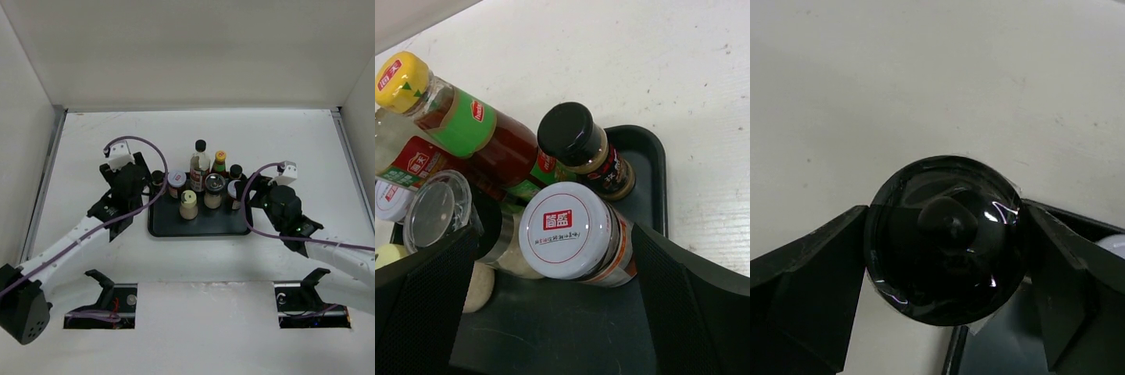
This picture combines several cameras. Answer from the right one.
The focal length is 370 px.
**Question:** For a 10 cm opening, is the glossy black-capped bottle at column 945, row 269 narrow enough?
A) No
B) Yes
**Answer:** B

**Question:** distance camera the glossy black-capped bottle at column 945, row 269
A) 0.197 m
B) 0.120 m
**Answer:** B

